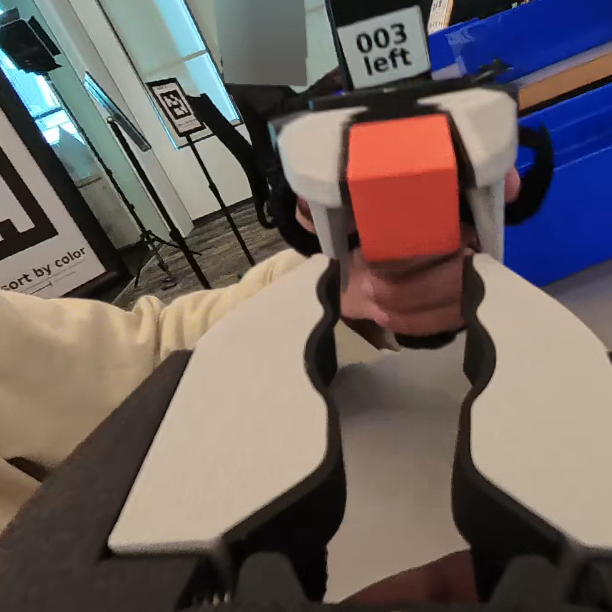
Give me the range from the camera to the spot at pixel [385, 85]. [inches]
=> Maybe 9.7 inches.
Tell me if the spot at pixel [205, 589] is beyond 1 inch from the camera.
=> yep
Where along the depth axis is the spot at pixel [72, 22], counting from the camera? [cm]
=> It's 465.2 centimetres away.
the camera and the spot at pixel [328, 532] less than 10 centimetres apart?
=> yep
